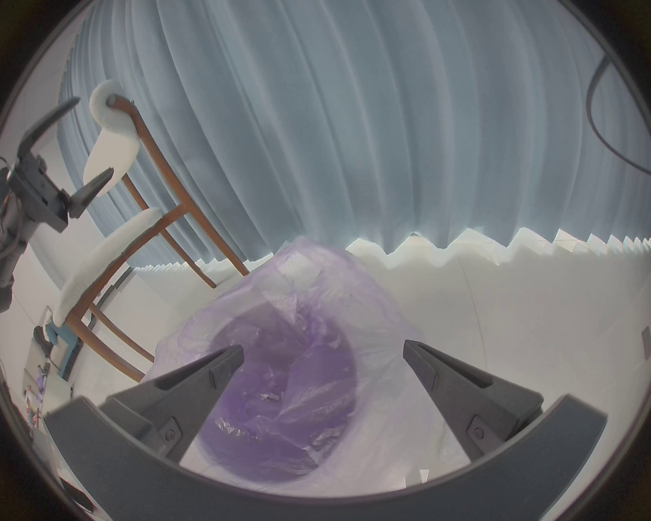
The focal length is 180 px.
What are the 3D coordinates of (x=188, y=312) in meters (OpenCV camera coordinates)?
(-0.642, 0.245, 0.680)

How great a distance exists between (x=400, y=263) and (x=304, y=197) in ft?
1.154

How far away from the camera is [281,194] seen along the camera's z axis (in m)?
0.578

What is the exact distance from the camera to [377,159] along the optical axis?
1.131 feet

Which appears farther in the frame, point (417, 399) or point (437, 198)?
point (437, 198)

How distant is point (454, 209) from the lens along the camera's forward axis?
378mm

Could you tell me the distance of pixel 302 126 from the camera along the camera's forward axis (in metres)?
0.374

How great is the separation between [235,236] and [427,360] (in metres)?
0.746

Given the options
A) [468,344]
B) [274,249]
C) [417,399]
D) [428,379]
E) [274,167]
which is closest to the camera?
[428,379]

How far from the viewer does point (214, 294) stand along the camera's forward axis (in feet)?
2.352

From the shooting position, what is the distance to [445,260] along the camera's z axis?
1.550ft

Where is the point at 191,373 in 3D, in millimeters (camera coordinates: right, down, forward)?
(-53, 45, 52)

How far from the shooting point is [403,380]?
0.293 meters

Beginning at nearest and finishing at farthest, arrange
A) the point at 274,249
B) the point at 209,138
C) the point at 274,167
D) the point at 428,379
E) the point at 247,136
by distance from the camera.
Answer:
the point at 428,379
the point at 209,138
the point at 247,136
the point at 274,167
the point at 274,249

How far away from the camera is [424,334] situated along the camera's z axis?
1.143 ft

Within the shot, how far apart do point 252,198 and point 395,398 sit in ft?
2.111

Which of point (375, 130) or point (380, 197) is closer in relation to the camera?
point (375, 130)

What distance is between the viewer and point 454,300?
376 millimetres

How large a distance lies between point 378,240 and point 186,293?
1.001 meters

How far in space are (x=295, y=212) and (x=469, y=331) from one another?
63.5cm

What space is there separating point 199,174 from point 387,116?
61.3 centimetres

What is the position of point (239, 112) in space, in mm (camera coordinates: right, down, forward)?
(-252, -442, 392)

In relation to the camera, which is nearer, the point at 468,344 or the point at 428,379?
the point at 428,379
